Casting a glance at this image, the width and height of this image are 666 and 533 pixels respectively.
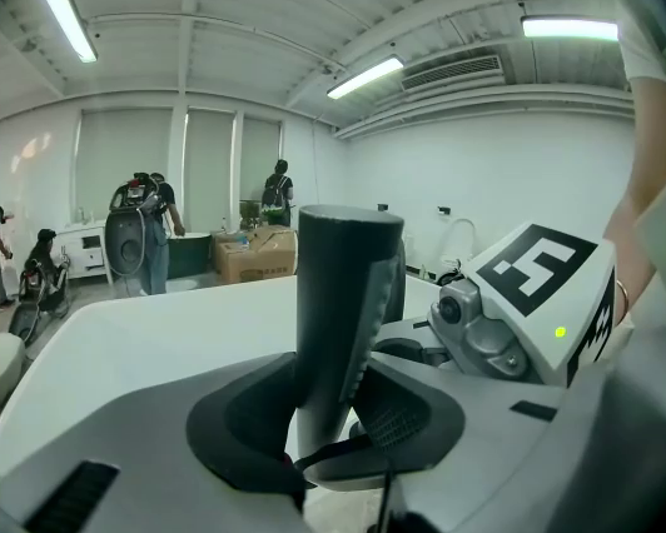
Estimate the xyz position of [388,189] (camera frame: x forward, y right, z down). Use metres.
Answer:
(4.040, 1.270, -1.737)

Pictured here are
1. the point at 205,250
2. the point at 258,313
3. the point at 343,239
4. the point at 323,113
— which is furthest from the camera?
the point at 323,113

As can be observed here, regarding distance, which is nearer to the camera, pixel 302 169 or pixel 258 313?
pixel 258 313

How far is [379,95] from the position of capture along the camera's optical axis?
2951 mm

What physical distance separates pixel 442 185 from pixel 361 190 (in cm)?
206.9

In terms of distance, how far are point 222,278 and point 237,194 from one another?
1.813 m

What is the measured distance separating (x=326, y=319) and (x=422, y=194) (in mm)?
4083

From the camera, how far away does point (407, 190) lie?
145.25 inches

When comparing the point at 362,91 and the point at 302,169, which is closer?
the point at 362,91

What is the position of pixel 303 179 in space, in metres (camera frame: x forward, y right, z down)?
(4.185, -0.684, -2.050)

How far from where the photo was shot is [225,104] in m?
2.665

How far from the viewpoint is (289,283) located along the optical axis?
920 mm

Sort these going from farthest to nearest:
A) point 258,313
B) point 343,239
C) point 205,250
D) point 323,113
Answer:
point 323,113 > point 205,250 > point 258,313 > point 343,239

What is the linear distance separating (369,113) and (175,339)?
4989mm

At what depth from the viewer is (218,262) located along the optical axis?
8.298ft

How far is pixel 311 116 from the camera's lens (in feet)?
11.850

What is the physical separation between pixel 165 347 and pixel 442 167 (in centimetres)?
421.1

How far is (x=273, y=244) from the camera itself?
230.5cm

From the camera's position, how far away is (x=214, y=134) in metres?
2.813

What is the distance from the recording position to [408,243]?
363.9 cm

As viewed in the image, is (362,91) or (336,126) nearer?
(362,91)

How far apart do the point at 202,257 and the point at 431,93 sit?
4638 millimetres

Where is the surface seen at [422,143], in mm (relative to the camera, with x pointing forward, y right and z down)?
(3197, 1809, -2446)
